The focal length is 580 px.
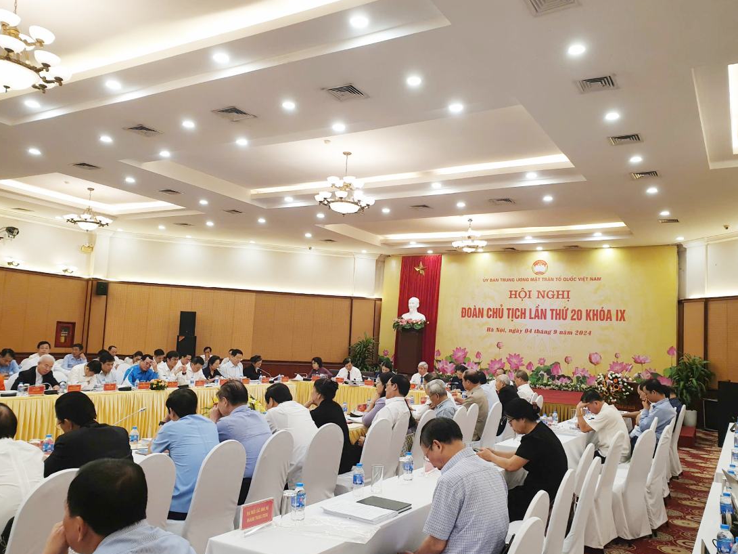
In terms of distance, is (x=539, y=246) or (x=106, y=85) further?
(x=539, y=246)

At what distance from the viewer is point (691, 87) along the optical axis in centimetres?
502

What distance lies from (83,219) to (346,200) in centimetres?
537

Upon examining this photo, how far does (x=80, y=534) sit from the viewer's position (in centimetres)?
162

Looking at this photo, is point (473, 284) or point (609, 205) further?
point (473, 284)

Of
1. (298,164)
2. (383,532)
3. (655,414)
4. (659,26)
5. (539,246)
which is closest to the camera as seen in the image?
(383,532)

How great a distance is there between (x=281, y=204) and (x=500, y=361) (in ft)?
22.2

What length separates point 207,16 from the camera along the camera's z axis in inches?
202

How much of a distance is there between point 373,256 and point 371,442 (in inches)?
446

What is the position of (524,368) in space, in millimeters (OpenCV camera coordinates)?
(3651, 2137, 13691)

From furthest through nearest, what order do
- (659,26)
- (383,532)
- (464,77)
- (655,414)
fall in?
(655,414) > (464,77) > (659,26) > (383,532)

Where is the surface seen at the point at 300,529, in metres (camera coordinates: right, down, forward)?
(-0.30, 1.12, 2.57)

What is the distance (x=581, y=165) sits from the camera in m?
7.26

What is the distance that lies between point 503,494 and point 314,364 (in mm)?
9339

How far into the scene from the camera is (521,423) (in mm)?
3778

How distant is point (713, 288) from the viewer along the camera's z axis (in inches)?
451

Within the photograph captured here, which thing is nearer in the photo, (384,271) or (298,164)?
(298,164)

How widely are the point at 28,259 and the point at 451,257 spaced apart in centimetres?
971

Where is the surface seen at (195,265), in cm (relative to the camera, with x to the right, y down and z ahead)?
(-437, -30, 1478)

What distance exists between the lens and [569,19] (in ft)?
13.6

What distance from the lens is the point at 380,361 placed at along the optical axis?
15.5 m

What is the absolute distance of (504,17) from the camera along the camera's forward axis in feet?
13.6

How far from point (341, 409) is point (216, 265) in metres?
10.5
